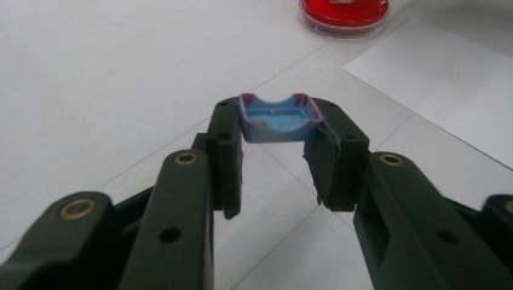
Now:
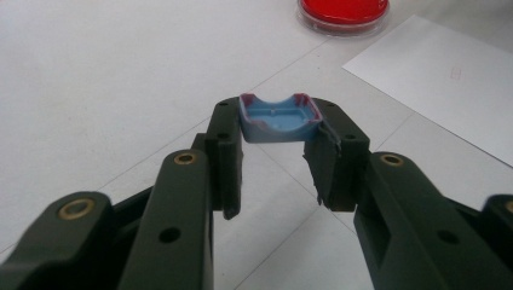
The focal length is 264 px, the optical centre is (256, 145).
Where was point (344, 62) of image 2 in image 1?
[344, 63]
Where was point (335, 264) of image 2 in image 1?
[335, 261]
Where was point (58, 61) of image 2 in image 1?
[62, 59]
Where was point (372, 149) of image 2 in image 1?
[371, 149]
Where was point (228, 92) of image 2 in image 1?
[229, 92]
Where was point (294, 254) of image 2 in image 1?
[295, 251]
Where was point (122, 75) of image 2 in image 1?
[125, 74]
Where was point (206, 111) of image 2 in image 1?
[208, 110]
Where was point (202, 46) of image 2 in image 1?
[205, 46]
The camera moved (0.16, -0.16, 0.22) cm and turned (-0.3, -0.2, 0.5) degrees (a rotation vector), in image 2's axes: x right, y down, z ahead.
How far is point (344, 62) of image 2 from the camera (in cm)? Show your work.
In image 1: (344, 63)
Lens distortion: small
Without the rotation = (344, 63) rotated by (0.3, 0.2, -0.5) degrees = (344, 61)
Shift in y = 61 - 62 = -1 px, too small to triangulate
Estimated depth ≈ 20.7 cm
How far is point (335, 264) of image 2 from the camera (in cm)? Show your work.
In image 1: (335, 261)
Lens distortion: small
Without the rotation = (335, 261) rotated by (0.3, 0.2, -0.5) degrees = (337, 259)
Shift in y = 259 - 264 = -5 px, too small to triangulate
Estimated depth ≈ 12.6 cm
